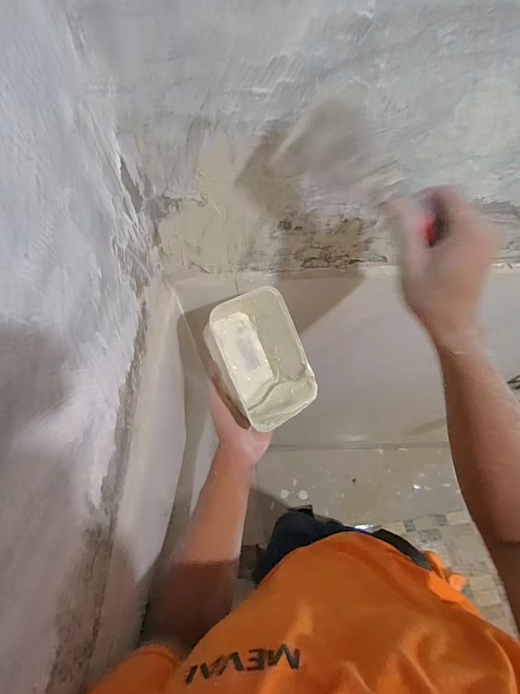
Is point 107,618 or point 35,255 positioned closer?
point 35,255

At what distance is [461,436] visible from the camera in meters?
0.373

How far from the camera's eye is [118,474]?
0.354 meters

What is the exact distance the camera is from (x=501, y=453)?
34.8 centimetres

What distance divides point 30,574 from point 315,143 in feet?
1.242

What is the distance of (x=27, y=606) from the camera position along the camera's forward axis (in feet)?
0.728

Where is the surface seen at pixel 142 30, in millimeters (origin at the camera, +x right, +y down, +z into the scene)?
(-85, -230, 258)

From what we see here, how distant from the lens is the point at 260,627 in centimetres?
29.2

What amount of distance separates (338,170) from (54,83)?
22.6cm

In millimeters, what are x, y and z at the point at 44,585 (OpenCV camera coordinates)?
(-145, 161, 238)

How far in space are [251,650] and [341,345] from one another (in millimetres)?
1509

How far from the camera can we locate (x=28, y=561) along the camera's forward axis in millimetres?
222

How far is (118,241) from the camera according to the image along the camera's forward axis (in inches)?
13.81

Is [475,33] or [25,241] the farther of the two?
[475,33]

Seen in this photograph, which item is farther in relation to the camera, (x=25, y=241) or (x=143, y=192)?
(x=143, y=192)

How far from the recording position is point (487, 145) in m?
0.346

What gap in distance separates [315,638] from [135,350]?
0.314m

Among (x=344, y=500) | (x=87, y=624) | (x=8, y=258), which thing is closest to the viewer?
(x=8, y=258)

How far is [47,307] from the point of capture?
23.5 centimetres

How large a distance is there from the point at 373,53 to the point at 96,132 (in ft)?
0.757

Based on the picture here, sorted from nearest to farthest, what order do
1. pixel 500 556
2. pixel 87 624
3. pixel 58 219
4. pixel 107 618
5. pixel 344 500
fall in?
pixel 58 219 < pixel 87 624 < pixel 107 618 < pixel 500 556 < pixel 344 500

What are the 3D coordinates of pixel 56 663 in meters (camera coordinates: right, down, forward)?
(-0.145, 0.226, 0.253)

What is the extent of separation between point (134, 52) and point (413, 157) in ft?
0.874
